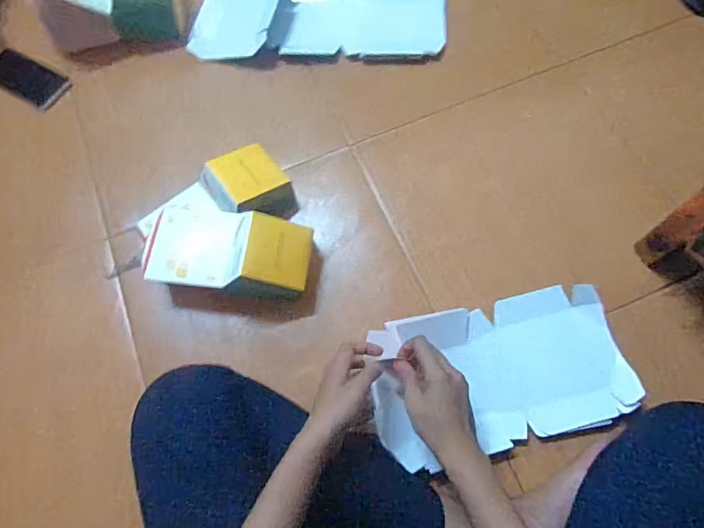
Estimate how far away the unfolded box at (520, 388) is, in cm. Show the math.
Opposite edges: (376, 430), (626, 359)
True span ≈ 32.9 cm
Apparent span = √((626 - 376)² + (430 - 359)²) = 260 px
Focal length ≈ 480 px
Depth = focal length · true span / apparent span = 480 · 32.9 / 260 = 60.7 cm
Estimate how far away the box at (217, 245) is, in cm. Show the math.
Opposite edges: (145, 241), (310, 258)
True span ≈ 22.8 cm
Apparent span = √((310 - 145)² + (258 - 241)²) = 166 px
Depth = focal length · true span / apparent span = 480 · 22.8 / 166 = 65.9 cm
